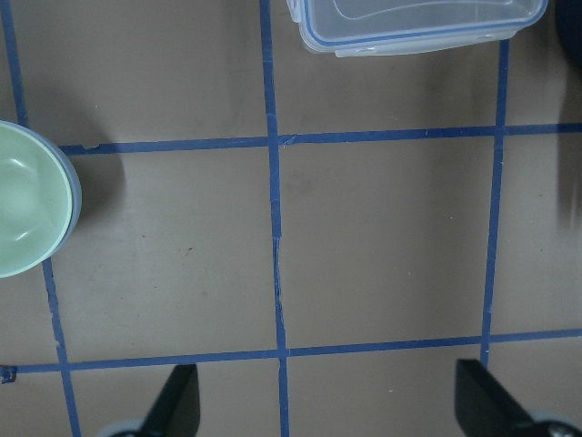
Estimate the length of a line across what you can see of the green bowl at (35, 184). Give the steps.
Real span ≈ 11.7 cm
Opposite edges: (36, 135), (36, 264)
Span in pixels = 264 - 135 = 129 px
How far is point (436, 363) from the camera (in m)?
0.500
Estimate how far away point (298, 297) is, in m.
0.474
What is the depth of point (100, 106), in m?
0.420
